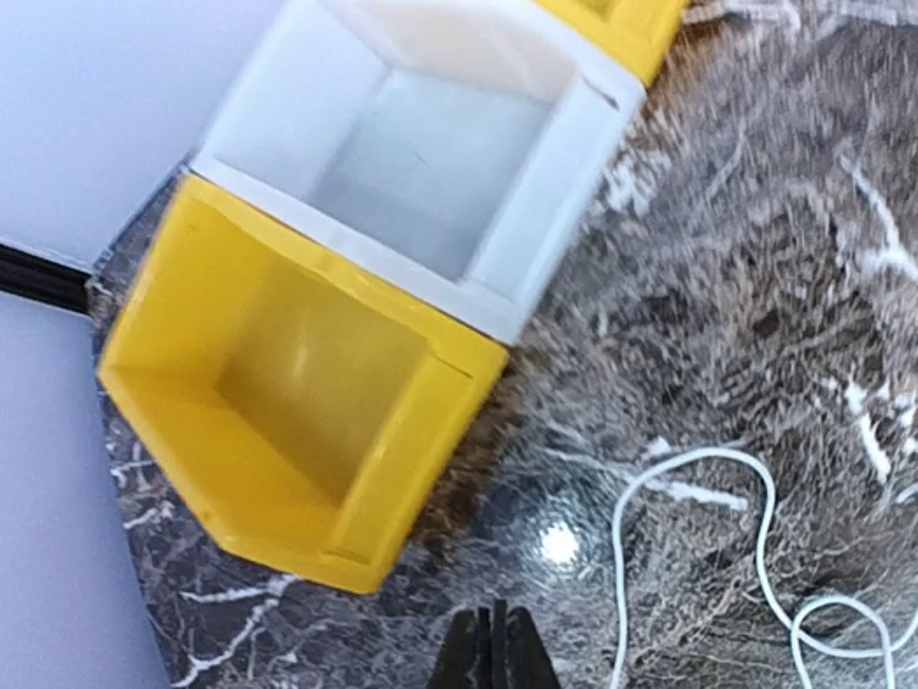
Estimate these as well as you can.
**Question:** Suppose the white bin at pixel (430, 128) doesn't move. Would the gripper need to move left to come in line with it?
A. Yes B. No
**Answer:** A

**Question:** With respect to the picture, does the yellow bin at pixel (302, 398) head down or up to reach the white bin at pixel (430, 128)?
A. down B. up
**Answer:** B

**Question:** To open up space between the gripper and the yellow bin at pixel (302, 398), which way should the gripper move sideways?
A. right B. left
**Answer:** A

